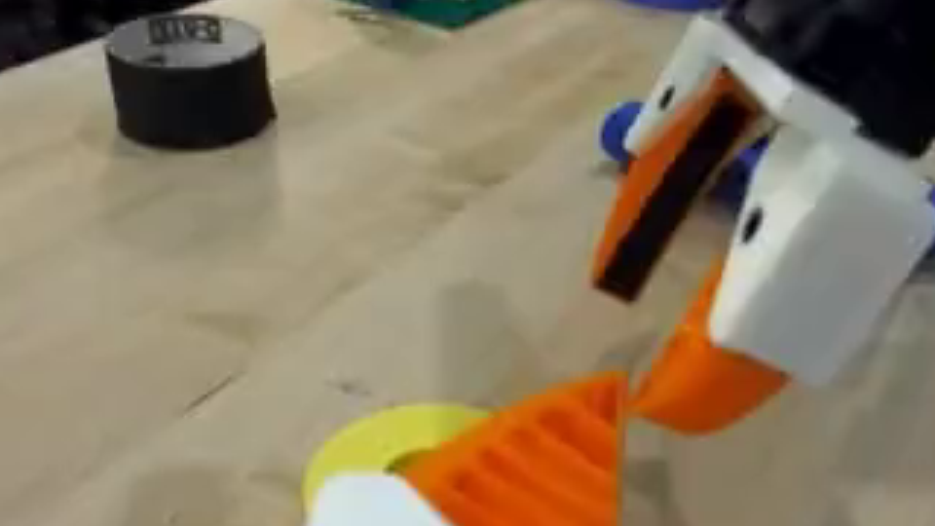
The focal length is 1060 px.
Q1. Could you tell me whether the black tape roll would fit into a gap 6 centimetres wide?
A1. No.

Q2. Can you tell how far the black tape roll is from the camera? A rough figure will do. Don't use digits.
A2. Fifty-seven centimetres.

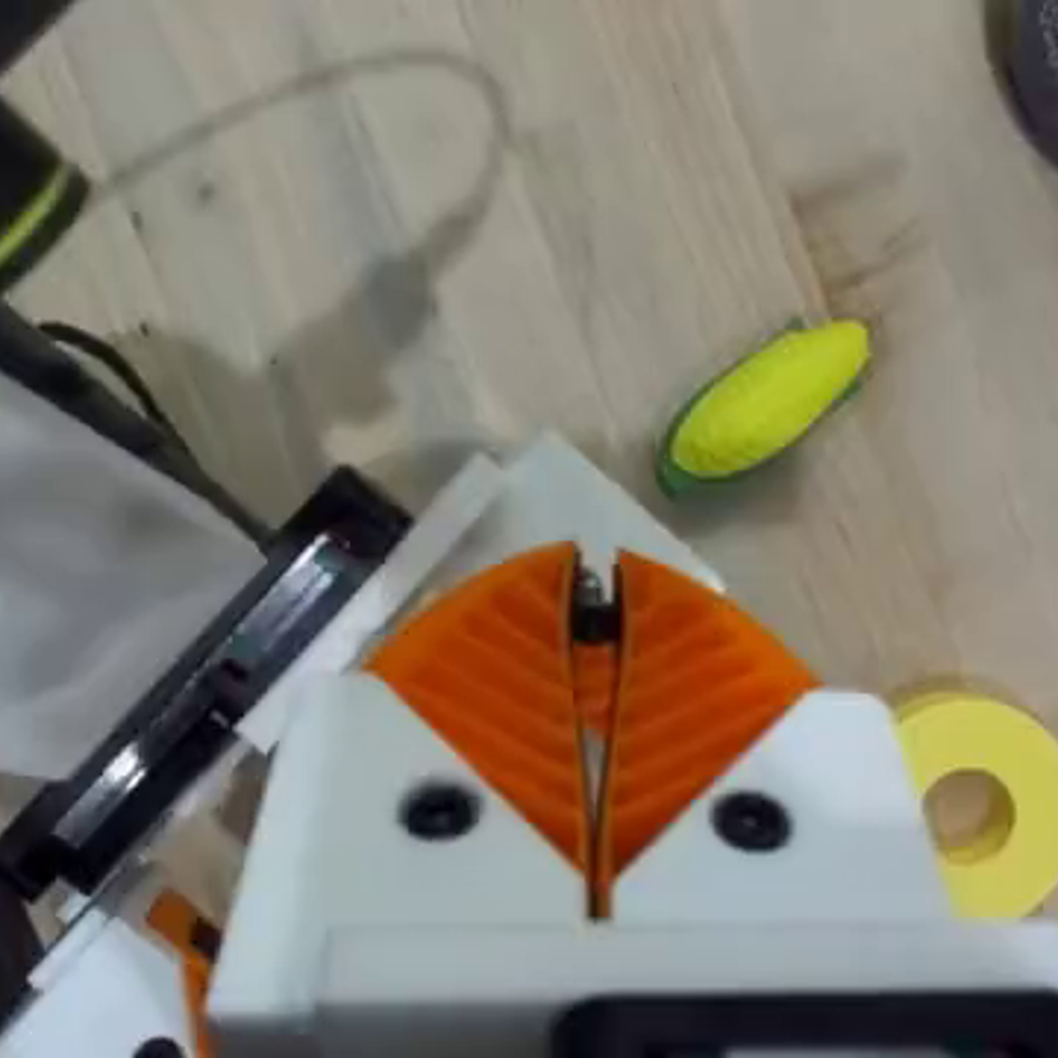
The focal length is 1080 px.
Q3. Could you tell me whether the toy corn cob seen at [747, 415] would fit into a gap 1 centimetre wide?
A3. No.

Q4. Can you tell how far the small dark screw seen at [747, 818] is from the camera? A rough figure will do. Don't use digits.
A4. Thirteen centimetres.

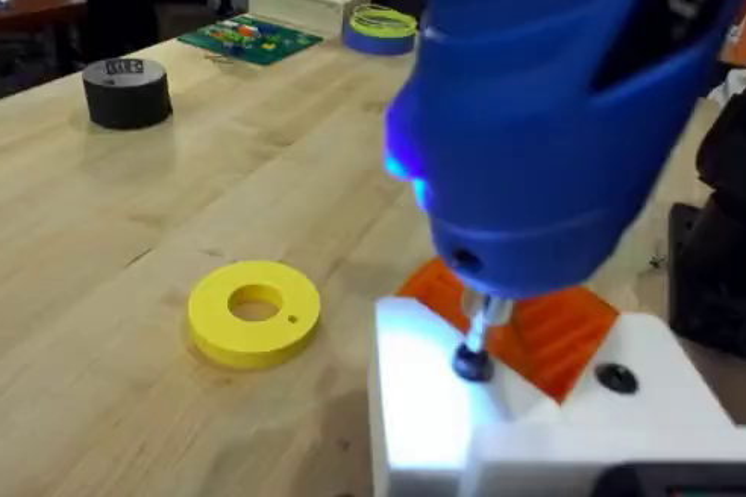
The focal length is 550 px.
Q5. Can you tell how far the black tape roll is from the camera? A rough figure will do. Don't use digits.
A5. Fifty-six centimetres.

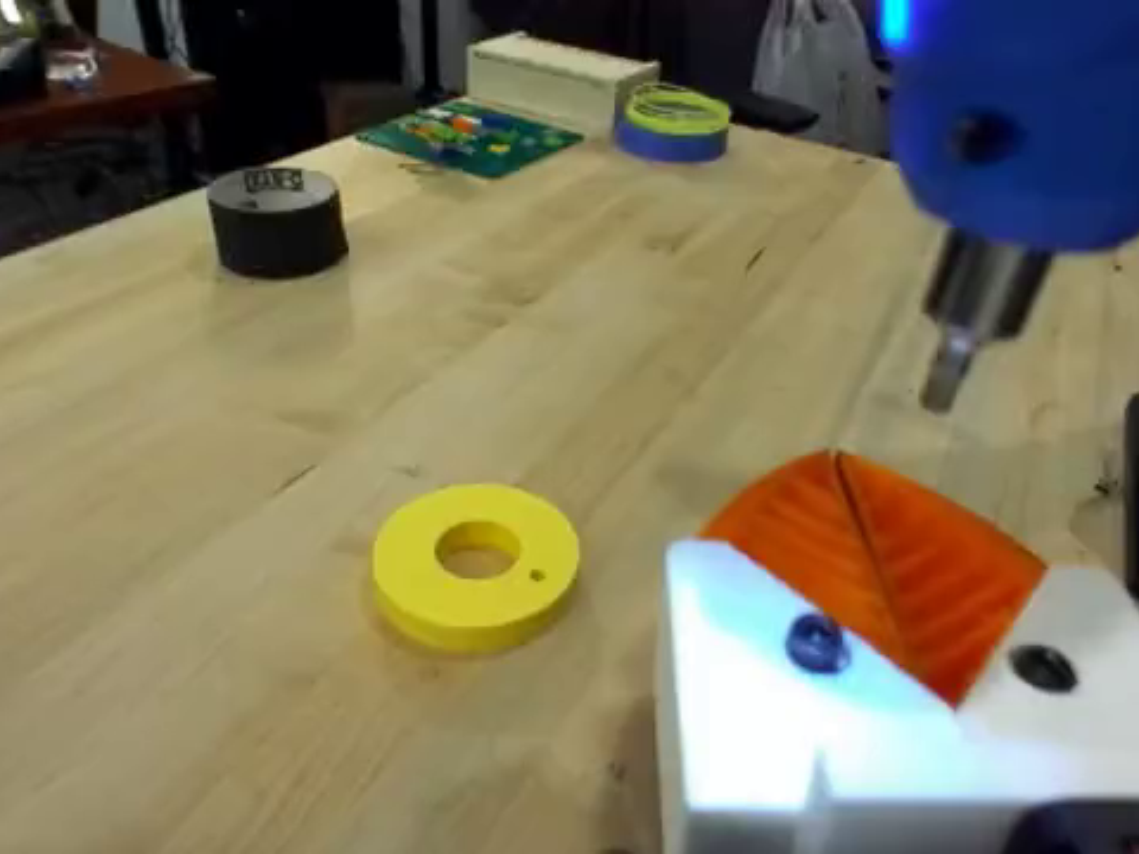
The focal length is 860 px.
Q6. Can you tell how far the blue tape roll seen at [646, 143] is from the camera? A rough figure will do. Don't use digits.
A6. Eighty-four centimetres.

